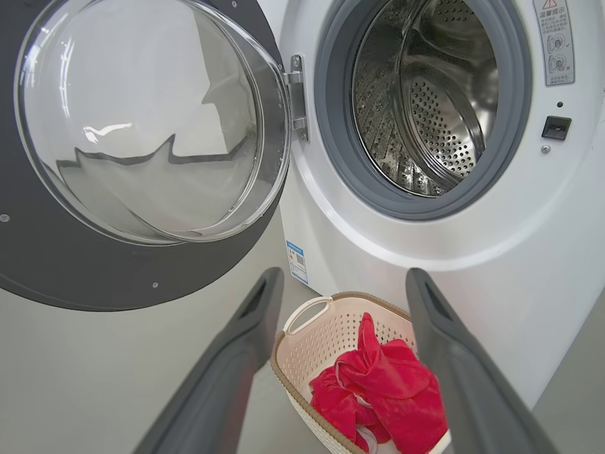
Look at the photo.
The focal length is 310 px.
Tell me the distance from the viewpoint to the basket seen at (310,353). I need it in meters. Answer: 0.540 meters.
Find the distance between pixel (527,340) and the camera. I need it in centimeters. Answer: 36.3 centimeters.
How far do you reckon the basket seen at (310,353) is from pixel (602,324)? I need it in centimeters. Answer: 60.8 centimeters.
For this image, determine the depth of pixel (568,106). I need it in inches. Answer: 10.3 inches.
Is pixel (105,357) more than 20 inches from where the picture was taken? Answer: Yep.
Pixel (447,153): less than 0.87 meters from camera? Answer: Yep.
